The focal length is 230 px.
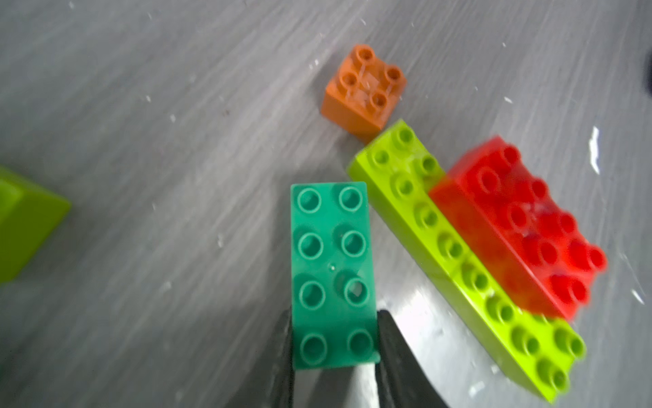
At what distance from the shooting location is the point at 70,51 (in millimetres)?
104

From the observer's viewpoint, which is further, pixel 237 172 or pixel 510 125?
pixel 510 125

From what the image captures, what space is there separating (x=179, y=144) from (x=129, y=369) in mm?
84

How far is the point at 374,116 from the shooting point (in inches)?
4.23

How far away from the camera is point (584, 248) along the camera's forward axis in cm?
8.7

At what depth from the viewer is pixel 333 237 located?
90 millimetres

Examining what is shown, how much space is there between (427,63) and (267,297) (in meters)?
0.158

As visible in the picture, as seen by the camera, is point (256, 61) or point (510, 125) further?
point (510, 125)

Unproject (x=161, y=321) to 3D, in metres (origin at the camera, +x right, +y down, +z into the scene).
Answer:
(-0.066, 0.046, 0.088)

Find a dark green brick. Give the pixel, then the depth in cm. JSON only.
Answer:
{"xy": [331, 261], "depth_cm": 8.8}

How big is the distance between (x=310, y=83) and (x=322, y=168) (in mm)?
47

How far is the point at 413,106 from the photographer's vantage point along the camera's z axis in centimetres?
13.7

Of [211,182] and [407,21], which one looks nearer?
[211,182]

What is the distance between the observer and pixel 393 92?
0.367 ft

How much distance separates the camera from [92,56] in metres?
0.105

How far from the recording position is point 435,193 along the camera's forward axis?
9.7 cm

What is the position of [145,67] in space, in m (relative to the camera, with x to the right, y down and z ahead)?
(-0.090, -0.058, 0.109)

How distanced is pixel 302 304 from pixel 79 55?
0.474 ft
